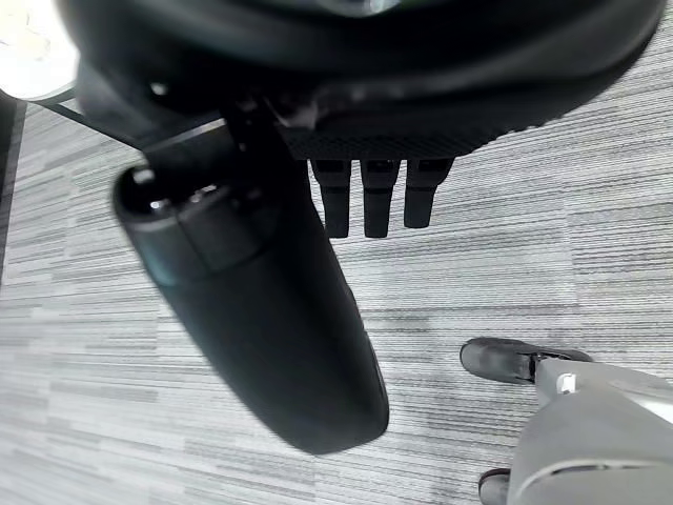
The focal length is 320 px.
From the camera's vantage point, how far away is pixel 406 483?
57.9cm

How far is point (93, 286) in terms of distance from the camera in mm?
1006

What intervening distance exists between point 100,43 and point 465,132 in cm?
6.4

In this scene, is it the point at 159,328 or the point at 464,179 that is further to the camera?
the point at 159,328

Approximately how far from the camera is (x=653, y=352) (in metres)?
0.484

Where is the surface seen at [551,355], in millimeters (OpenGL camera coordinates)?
(339, -145, -502)

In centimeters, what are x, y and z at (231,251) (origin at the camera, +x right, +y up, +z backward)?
(-1.8, 0.2, -5.3)

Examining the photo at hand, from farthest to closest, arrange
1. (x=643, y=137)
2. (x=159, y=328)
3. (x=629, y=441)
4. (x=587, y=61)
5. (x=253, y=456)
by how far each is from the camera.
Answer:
(x=159, y=328) > (x=253, y=456) > (x=643, y=137) > (x=629, y=441) > (x=587, y=61)

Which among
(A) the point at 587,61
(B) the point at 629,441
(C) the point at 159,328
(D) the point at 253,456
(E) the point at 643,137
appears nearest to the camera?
(A) the point at 587,61

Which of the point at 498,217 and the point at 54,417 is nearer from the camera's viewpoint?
the point at 498,217

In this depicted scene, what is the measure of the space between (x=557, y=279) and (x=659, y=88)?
358 millimetres

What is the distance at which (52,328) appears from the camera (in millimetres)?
1074

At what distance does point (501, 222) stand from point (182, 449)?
0.892 meters

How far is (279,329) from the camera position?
0.064m

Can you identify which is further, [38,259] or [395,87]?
[38,259]

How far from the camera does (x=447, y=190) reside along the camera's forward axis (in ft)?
2.027

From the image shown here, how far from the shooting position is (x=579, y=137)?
0.550 m

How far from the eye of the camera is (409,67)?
0.048 meters

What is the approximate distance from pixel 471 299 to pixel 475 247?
0.312 ft

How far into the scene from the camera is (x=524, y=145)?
578 mm

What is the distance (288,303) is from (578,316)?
619 mm

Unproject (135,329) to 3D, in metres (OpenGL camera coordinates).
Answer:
(-0.574, -0.190, -0.902)

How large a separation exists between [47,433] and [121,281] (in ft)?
1.918
